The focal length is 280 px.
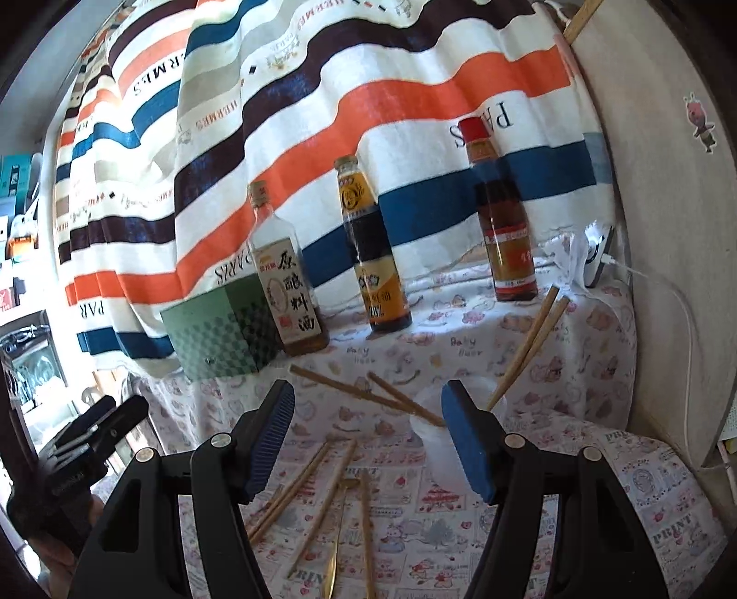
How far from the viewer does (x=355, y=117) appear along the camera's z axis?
281mm

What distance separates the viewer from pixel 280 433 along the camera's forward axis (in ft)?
0.312

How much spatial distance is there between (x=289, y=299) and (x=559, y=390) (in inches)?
15.62

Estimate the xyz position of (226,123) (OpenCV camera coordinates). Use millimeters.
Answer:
(-250, -328, 370)

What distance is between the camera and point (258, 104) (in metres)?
0.327

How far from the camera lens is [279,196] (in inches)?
15.23

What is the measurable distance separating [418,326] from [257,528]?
334mm

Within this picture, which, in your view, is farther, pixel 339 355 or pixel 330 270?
pixel 330 270

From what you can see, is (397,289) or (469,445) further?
(397,289)

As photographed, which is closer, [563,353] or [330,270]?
[563,353]

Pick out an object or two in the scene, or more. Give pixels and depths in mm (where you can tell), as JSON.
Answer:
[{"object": "chopsticks", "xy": [331, 495], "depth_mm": 289}, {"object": "clear plastic cup", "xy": [438, 442]}, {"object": "white board", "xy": [667, 230]}, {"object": "spoon", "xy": [338, 534], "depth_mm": 228}]

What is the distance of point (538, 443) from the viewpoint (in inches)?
10.62

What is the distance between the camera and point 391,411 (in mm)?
375

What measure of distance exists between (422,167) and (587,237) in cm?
24.3

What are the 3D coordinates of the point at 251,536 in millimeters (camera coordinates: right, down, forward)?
(-136, 263, 229)

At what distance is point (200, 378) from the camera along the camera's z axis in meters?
0.408

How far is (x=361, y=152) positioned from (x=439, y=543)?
1.441ft

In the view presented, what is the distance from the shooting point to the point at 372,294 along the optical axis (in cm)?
36.9
